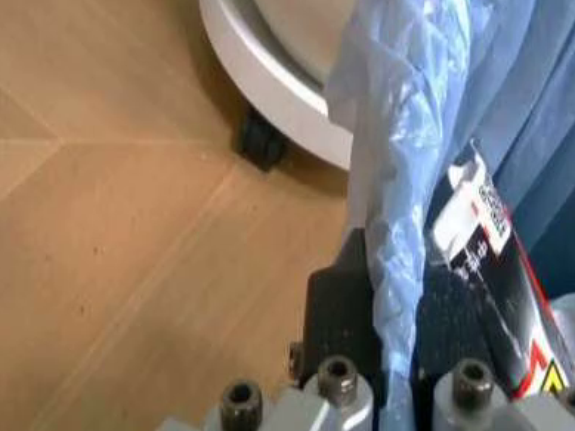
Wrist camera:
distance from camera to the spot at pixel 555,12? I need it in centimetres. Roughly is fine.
16 centimetres.
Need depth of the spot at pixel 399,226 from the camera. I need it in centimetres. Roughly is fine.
11 centimetres.
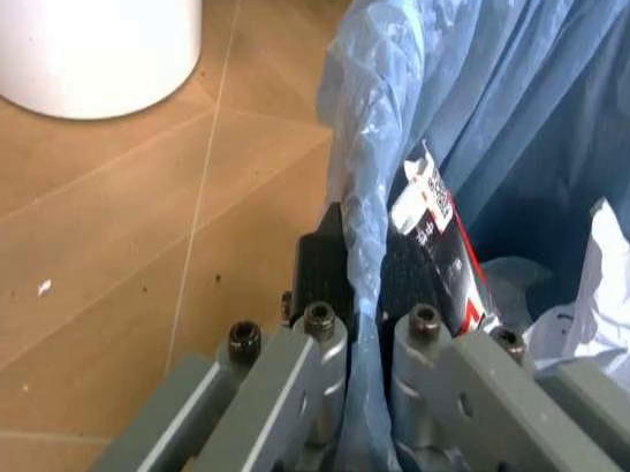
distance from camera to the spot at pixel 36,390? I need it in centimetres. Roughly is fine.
38 centimetres.
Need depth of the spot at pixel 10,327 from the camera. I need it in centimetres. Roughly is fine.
40 centimetres.
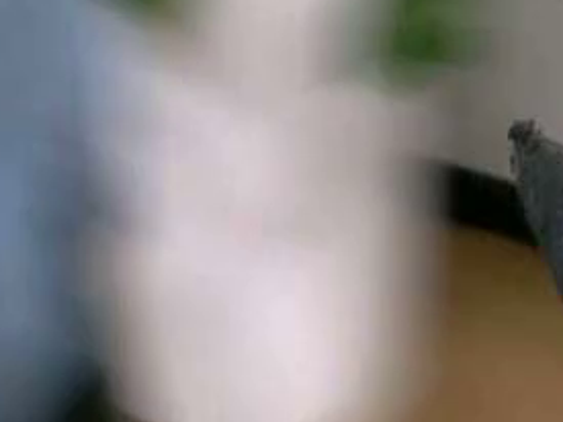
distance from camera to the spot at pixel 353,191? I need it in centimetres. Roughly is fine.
64 centimetres.
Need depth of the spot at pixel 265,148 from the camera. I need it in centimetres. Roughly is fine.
59 centimetres.
